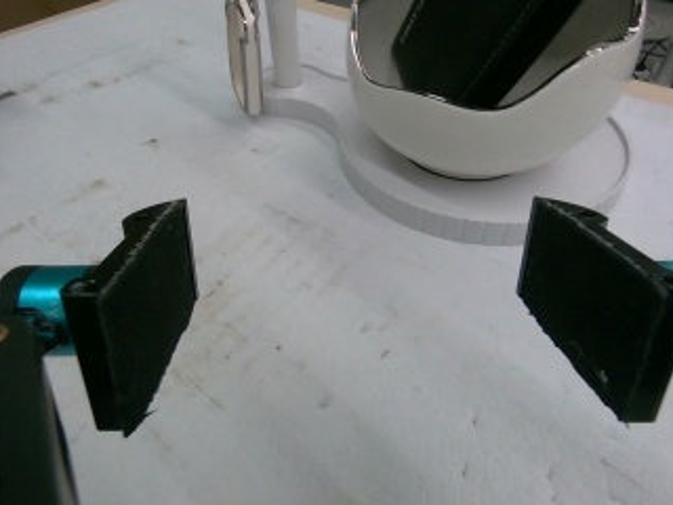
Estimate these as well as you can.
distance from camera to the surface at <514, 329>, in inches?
The camera is 7.7 in from the surface at <514, 329>.

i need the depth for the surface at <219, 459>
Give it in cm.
Estimated at 15.8 cm.

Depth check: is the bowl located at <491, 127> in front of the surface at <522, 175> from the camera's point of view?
Yep

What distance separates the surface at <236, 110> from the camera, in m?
The depth is 0.332 m.

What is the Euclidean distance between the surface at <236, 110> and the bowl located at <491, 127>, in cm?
roughly 20.3 cm

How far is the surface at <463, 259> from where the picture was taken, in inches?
I'd say 8.9 in.

